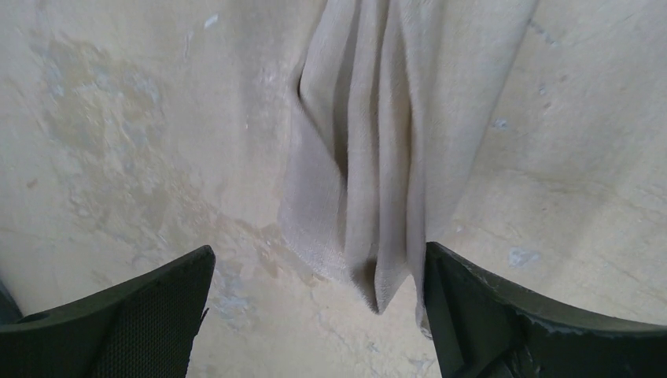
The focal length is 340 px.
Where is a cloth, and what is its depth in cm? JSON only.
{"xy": [374, 72], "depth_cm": 14.4}
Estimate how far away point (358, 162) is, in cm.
15.2
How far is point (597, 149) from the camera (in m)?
0.163
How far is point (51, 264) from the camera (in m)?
0.287
